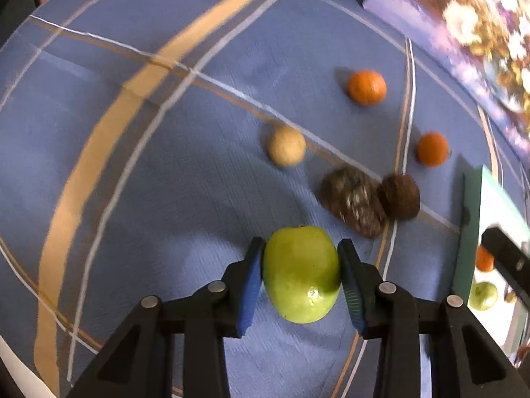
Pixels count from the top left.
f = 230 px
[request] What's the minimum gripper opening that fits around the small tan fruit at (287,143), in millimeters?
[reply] 24 mm
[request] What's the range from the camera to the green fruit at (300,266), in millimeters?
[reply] 95 mm
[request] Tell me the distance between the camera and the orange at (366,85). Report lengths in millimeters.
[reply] 177 mm
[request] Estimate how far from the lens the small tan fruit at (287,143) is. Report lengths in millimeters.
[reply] 143 mm
